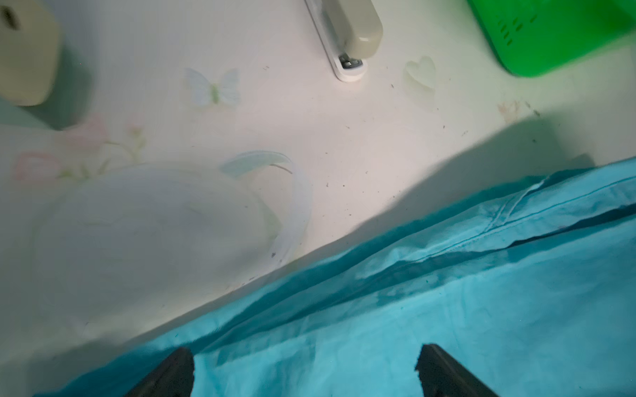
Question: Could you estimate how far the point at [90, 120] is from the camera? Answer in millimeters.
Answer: 157 mm

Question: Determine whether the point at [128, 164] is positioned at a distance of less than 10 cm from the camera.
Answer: No

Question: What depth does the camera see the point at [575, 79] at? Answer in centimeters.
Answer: 28.3 cm

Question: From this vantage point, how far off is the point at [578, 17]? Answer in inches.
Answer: 7.7 in

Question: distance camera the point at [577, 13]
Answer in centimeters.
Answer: 19.4 cm

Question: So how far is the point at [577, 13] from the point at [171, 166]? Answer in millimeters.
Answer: 319 mm

